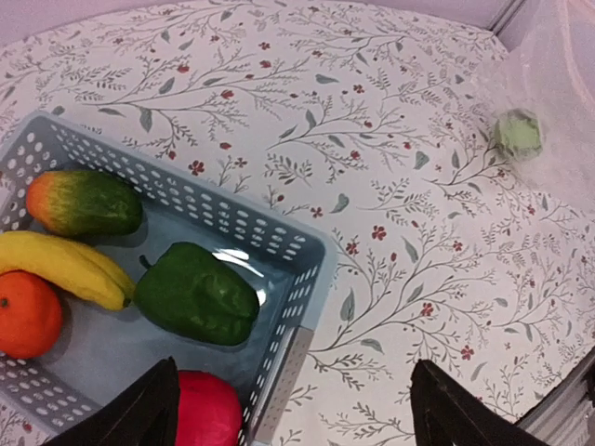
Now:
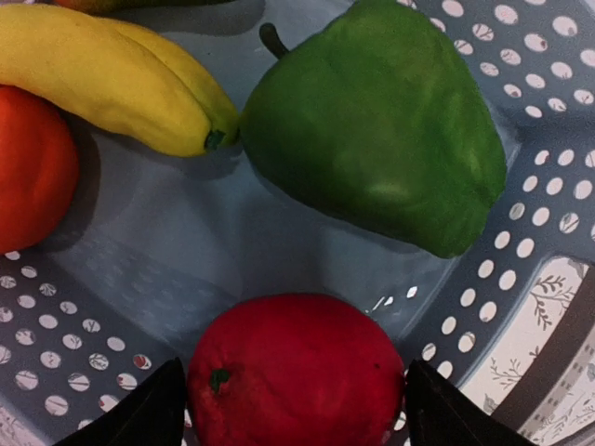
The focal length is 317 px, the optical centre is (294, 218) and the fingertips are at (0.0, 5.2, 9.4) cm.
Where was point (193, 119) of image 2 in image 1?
[117, 293]
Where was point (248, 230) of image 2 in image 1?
[151, 346]
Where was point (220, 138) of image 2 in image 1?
[129, 302]
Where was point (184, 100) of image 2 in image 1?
[113, 286]
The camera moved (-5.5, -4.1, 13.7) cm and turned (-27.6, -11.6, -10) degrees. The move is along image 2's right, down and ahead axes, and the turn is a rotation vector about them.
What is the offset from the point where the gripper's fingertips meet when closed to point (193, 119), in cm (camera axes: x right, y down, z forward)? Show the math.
Same point in image 1: (117, 293)
Lens distortion: too large to triangulate
Depth by eye: about 8.7 cm
Right of the camera: about -3.0 cm
Down from the camera: about -2.9 cm
From the fingertips = (right, down, depth) - fingertips = (-3.0, -2.9, 8.7) - (0.0, 5.2, 9.4) = (-3.0, -8.1, -0.7) cm
Between the fingers? no
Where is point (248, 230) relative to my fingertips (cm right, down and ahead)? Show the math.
Same point in image 1: (151, 346)
Lens distortion: too large to triangulate
Depth by eye: about 13.7 cm
Right of the camera = (x - centre x) * depth / focal length = (248 - 294) * 13.7 / 317 = -2.0 cm
Down from the camera = (y - centre y) * depth / focal length = (230 - 218) * 13.7 / 317 = 0.5 cm
From the fingertips = (right, down, depth) - fingertips = (-2.0, 0.5, 13.7) - (0.0, 5.2, 9.4) = (-2.0, -4.7, 4.3) cm
Between the fingers? no
